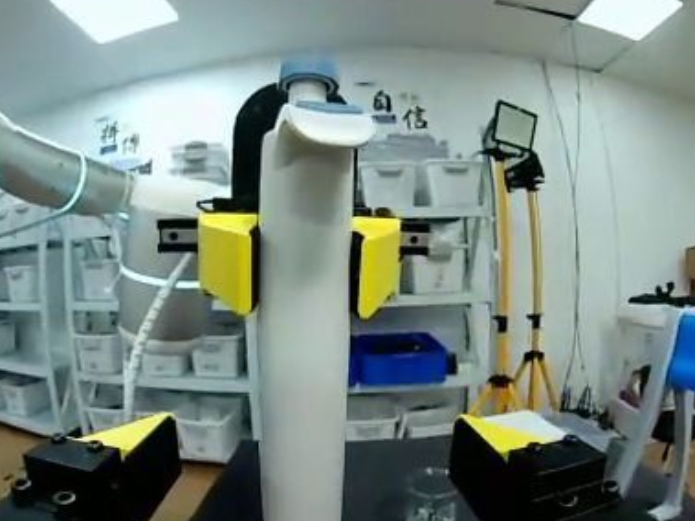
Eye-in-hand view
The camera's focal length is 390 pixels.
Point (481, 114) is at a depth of 94 in.
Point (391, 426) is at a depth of 72 in.
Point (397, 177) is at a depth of 74 in.
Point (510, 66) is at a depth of 95 in.
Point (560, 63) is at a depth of 95 in.
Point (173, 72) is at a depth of 96 in.
